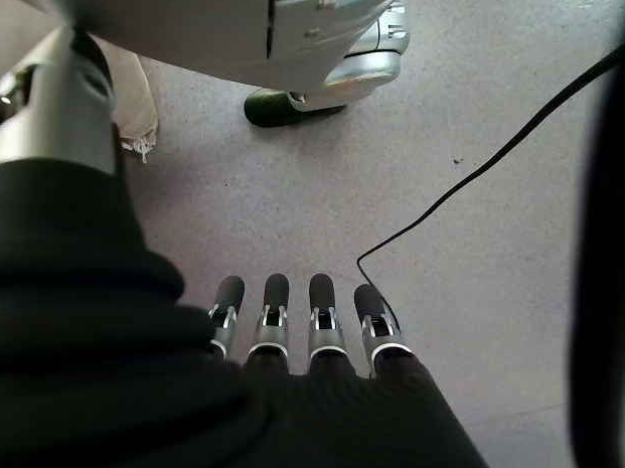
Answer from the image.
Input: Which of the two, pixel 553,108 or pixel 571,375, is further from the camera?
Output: pixel 571,375
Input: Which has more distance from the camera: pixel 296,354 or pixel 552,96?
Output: pixel 296,354
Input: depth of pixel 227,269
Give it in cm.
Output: 66.7
